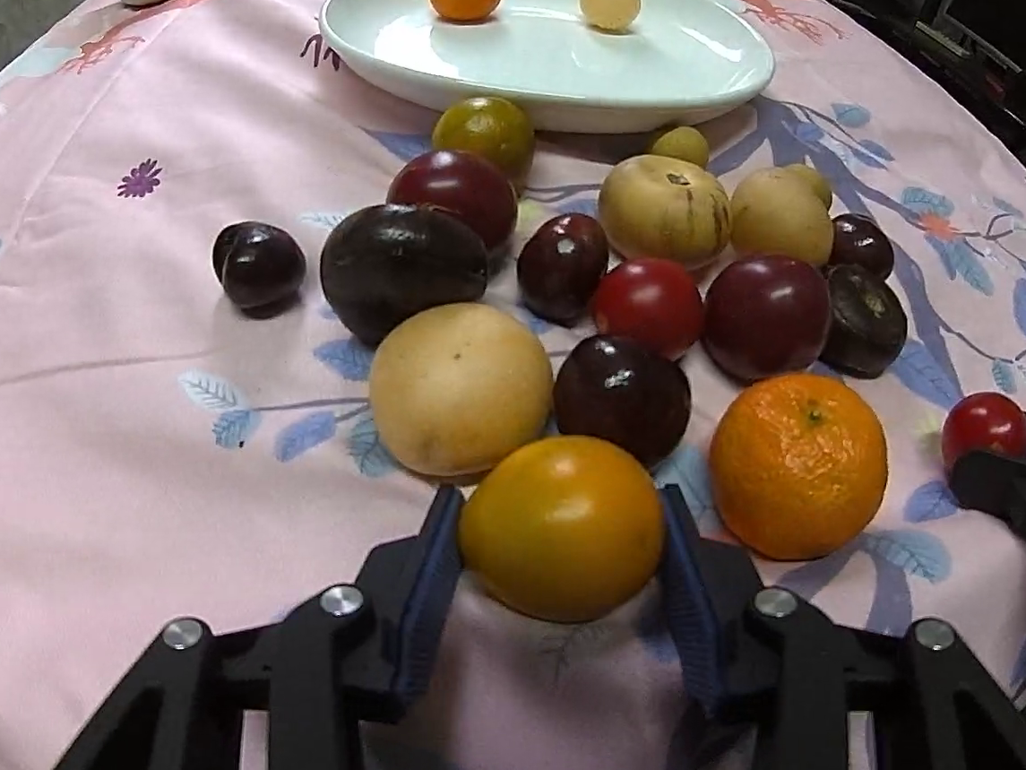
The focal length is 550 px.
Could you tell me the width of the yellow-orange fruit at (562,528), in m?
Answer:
Just about 0.037 metres.
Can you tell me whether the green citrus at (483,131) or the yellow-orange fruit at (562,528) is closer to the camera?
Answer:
Closer: the yellow-orange fruit
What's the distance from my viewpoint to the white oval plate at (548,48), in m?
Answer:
0.283 metres from the camera.
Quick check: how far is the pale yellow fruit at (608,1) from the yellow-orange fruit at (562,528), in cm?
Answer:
About 32.1 centimetres apart.
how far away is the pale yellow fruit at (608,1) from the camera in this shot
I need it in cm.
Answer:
The pale yellow fruit at (608,1) sits about 29.2 centimetres away.
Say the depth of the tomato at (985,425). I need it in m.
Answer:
It's about 0.126 metres away.
